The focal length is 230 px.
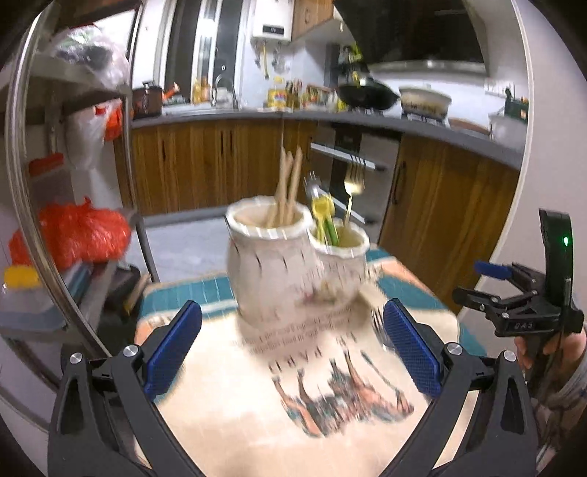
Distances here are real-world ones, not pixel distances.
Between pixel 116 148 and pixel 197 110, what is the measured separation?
814mm

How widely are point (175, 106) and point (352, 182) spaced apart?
6.416 feet

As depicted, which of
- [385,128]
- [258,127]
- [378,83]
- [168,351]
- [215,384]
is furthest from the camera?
[258,127]

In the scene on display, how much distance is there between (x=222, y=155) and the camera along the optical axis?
4.645ft

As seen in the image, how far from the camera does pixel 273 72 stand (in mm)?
1642

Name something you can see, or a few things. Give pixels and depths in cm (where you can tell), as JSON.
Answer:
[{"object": "gold fork", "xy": [352, 191]}, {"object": "yellow-green handled utensil", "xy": [323, 217], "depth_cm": 28.8}, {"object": "wok", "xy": [367, 95], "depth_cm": 94.0}]

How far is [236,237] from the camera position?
0.206 metres

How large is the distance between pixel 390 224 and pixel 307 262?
609 millimetres

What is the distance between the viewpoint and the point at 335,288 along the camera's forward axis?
0.831 ft

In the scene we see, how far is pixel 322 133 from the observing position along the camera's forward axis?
1029 mm

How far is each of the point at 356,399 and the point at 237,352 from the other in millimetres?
136

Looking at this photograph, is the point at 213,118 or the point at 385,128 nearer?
the point at 385,128

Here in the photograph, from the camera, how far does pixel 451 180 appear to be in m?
0.476

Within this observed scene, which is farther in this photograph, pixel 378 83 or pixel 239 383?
pixel 378 83

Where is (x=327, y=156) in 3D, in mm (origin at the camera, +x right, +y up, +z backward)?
(177, 408, -1032)

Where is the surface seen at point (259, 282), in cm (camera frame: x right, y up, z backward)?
(-2.9, -3.9, -20.9)

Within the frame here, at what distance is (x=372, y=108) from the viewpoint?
100.8cm

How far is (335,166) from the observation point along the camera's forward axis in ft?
3.249
